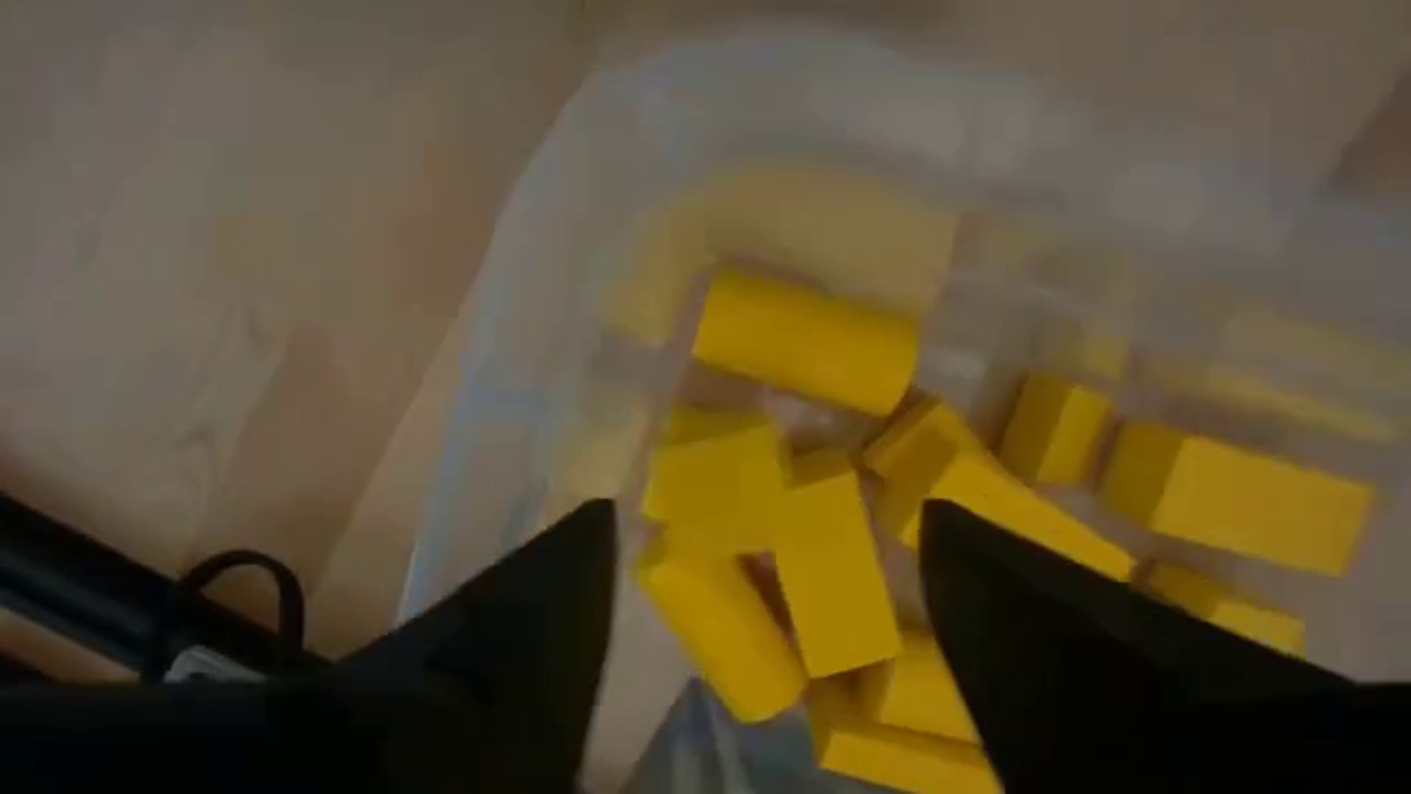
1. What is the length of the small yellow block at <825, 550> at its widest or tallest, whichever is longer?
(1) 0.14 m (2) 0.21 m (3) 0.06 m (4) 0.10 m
3
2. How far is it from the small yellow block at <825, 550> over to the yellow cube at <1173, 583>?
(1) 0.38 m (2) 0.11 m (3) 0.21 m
2
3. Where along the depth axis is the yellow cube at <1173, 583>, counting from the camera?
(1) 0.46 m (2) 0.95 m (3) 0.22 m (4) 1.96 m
3
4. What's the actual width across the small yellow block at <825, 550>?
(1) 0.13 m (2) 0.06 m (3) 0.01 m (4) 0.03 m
4
